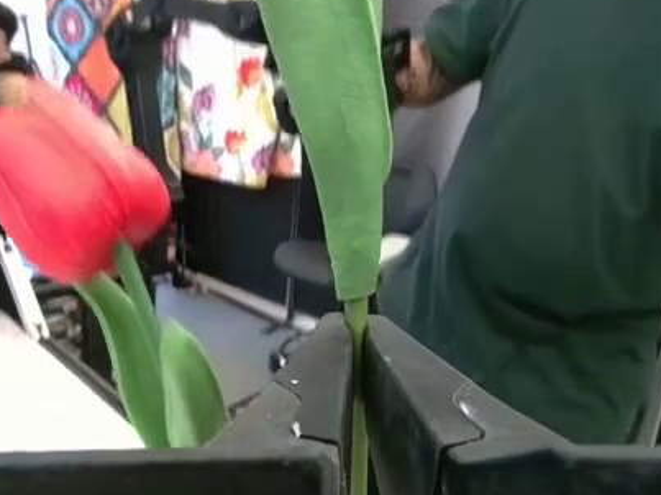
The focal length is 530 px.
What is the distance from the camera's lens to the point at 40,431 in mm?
474

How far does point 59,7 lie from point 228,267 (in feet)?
6.272

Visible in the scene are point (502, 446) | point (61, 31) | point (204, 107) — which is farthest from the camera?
point (61, 31)

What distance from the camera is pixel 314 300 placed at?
272.4 centimetres

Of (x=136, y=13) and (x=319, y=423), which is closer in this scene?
(x=319, y=423)

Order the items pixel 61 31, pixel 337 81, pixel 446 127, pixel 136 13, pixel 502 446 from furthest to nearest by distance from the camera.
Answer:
1. pixel 61 31
2. pixel 446 127
3. pixel 136 13
4. pixel 337 81
5. pixel 502 446

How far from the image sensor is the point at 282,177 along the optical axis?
8.655ft

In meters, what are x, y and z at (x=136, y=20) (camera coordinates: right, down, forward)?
(-0.283, -0.332, 0.763)

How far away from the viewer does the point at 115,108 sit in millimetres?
3082

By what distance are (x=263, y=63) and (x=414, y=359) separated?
2559mm

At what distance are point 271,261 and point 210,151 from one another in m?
0.657

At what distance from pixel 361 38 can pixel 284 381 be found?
0.059m

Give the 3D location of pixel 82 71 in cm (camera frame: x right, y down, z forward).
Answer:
(-150.9, -107.3, 315.9)

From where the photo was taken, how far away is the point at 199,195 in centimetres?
292.6

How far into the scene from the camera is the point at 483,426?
6.3 cm

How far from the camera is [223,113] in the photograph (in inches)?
104.15

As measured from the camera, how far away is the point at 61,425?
487 millimetres

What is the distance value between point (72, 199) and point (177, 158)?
2.917m

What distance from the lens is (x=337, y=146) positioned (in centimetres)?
9.5

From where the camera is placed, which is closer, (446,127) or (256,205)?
(446,127)

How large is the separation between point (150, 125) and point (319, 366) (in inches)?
32.59

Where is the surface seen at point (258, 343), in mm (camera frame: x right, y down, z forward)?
(-341, 451, 2486)

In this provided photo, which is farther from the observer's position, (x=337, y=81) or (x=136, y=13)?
(x=136, y=13)
